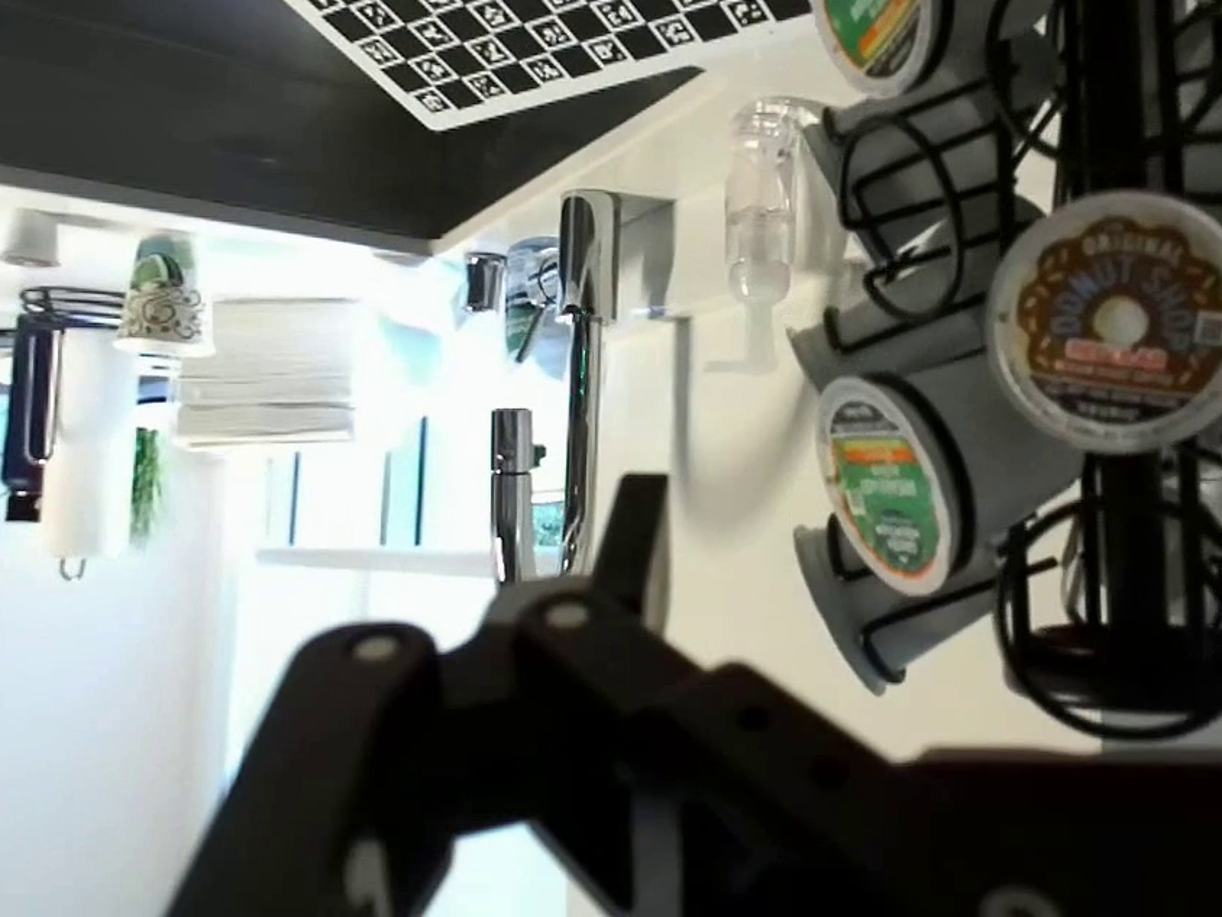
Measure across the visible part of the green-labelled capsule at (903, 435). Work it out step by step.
Real size ≈ 4.5 cm
Edge pixels: (849, 378), (997, 534)
Size in pixels = √((997 - 849)² + (534 - 378)²) = 215 px
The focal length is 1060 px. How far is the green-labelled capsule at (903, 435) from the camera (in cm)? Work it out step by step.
Depth = focal length · real size / size in pixels = 1060 · 4.5 / 215 = 22.2 cm
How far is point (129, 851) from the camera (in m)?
2.524
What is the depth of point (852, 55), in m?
0.269
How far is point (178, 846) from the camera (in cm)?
258.0
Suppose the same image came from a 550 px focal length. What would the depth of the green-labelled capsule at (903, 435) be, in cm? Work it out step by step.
Depth = focal length · real size / size in pixels = 550 · 4.5 / 215 = 11.5 cm
